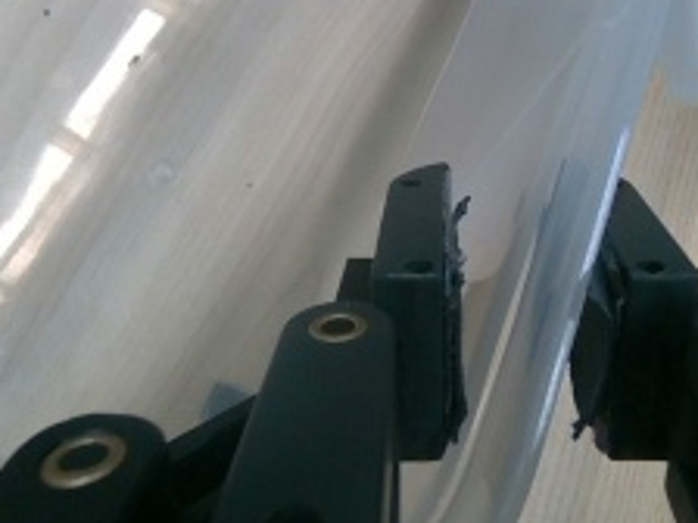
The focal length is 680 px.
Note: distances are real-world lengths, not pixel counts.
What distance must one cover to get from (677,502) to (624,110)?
0.156 ft

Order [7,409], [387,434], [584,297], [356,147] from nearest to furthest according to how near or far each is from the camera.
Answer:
[387,434] → [584,297] → [7,409] → [356,147]

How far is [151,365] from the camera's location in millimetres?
164

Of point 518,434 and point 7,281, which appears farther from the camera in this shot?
point 7,281

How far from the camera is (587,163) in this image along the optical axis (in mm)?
82

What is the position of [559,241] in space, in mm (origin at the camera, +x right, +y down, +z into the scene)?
(27, -3, 83)

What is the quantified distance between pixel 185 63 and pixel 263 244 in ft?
0.178

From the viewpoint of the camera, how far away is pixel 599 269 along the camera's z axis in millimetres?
84

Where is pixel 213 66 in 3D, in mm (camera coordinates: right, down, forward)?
(-35, -52, 186)

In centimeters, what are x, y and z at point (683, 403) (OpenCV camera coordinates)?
(3.9, 1.7, 7.5)

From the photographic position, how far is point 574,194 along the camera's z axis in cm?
8.2

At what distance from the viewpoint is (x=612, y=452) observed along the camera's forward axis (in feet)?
0.271

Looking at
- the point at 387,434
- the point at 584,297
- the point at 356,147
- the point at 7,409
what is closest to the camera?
the point at 387,434

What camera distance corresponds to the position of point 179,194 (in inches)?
6.91

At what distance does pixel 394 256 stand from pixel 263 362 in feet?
0.297

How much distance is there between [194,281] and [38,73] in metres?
0.067

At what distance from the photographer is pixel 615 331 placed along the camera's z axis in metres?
0.078

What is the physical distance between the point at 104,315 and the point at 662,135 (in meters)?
0.163

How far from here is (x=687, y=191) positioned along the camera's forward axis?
192 millimetres

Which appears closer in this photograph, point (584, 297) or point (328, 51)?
point (584, 297)

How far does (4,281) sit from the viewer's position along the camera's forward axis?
0.166 meters

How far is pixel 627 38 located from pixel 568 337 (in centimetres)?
4.0

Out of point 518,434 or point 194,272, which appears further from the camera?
point 194,272
